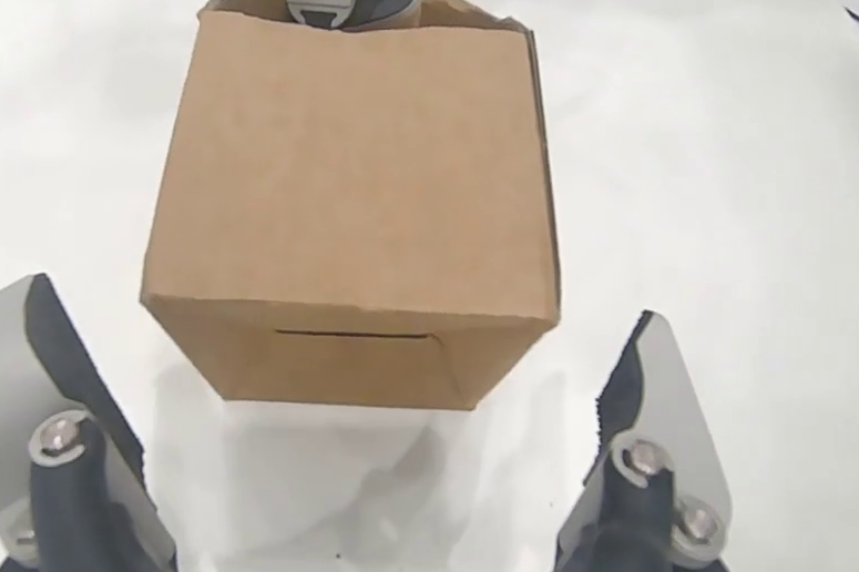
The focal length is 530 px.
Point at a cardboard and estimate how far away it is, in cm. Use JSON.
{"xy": [353, 235], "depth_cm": 10.0}
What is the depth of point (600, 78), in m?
0.237
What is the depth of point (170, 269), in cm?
9.7
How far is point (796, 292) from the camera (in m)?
0.195
